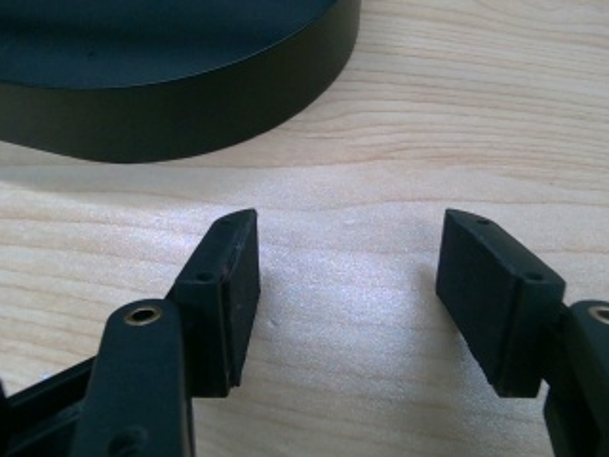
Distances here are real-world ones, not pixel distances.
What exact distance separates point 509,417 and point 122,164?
5.01 inches

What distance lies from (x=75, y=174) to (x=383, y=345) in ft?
0.345

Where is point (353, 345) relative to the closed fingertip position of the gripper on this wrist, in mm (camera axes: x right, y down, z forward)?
(0, 20, -11)

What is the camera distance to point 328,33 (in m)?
0.125

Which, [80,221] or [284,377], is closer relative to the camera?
[284,377]

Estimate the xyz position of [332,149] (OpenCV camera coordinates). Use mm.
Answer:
(9, -25, 132)

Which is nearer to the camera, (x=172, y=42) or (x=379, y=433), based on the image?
(x=379, y=433)

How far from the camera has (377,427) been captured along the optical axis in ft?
0.303

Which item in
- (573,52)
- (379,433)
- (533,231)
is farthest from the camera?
(573,52)

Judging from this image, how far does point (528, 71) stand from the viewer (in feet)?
0.491

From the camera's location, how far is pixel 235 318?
2.91 inches

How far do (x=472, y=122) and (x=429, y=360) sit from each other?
82 mm

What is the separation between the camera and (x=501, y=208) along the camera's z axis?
12.1 cm

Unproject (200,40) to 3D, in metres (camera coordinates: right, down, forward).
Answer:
(-0.039, -0.071, 0.157)

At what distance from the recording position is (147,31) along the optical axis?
0.160 m

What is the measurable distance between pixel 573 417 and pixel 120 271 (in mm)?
105

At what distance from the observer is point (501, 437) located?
0.298 ft

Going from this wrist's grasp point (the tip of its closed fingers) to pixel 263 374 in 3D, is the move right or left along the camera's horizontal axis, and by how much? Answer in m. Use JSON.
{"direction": "left", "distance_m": 0.021}

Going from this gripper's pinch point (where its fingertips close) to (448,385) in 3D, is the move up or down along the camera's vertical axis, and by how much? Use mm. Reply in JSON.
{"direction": "down", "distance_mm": 29}

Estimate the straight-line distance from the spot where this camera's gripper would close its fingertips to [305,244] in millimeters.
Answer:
13

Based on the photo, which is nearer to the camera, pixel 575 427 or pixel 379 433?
pixel 575 427

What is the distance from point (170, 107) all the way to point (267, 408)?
0.266ft

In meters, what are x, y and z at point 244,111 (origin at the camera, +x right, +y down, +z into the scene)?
(-0.018, -0.035, 0.124)

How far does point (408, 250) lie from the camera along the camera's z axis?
11.4 centimetres

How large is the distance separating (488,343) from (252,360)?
0.177 feet

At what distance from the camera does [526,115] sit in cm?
13.9

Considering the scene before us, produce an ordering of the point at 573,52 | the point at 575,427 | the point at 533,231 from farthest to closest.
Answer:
1. the point at 573,52
2. the point at 533,231
3. the point at 575,427
